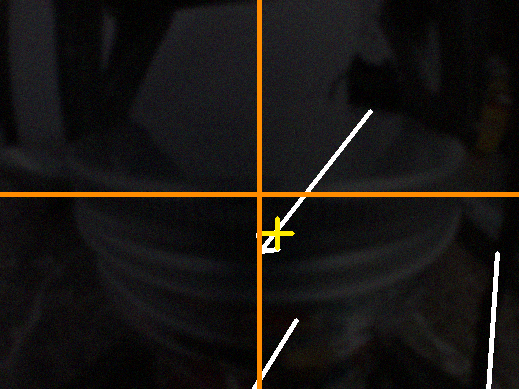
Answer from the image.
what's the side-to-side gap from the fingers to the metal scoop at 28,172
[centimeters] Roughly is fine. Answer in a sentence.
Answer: I'd say 21 centimeters left.
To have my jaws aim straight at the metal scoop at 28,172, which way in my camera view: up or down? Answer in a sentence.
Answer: The gripper should go up.
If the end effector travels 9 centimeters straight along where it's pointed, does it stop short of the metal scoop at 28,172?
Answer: yep
